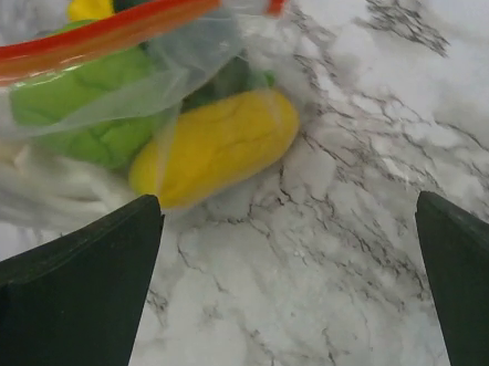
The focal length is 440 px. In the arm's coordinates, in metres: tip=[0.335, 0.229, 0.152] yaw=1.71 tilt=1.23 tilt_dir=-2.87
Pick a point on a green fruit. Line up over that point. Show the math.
Green fruit: at (44, 100)
Spot straight below the gripper: (371, 245)
Offset right in the image: about -0.116 m
Offset up in the image: about 0.056 m
Image right, in the arm's axes = (cos(yaw), sin(yaw)) = (cos(1.71), sin(1.71)) = (-0.139, 0.990)
Image up, in the arm's axes = (-sin(yaw), cos(yaw)) = (-0.990, -0.139)
Move = offset right * image right + offset up * image up = -0.116 * (-0.139, 0.990) + 0.056 * (-0.990, -0.139) = (-0.039, -0.123) m
Target = tip + move = (0.335, 0.229) + (-0.039, -0.123) = (0.296, 0.106) m
Length of the move = sqrt((-0.039)^2 + (-0.123)^2) = 0.129 m
Lined up already (within 0.02 m)? 0.129 >= 0.02, so no
